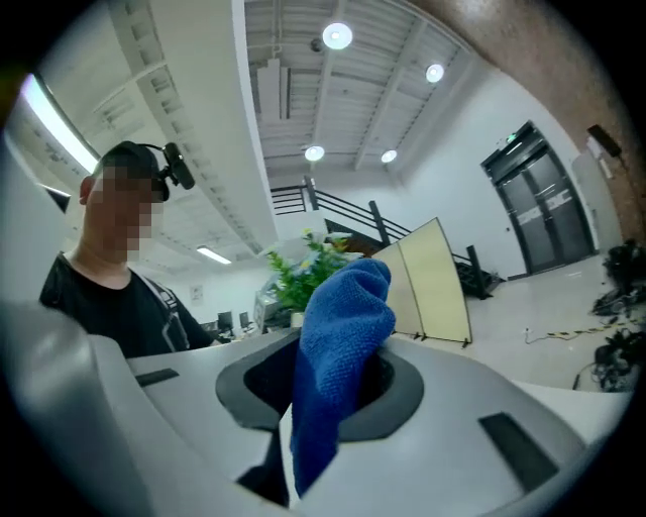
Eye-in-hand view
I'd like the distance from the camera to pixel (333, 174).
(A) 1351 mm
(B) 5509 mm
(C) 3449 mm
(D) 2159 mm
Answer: B
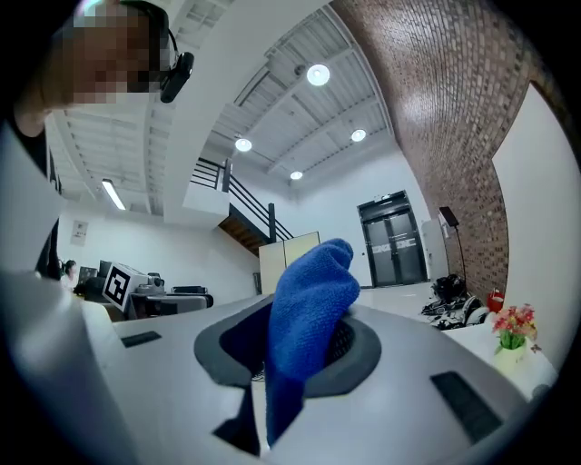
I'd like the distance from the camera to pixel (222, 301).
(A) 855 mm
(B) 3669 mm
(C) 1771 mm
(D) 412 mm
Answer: B
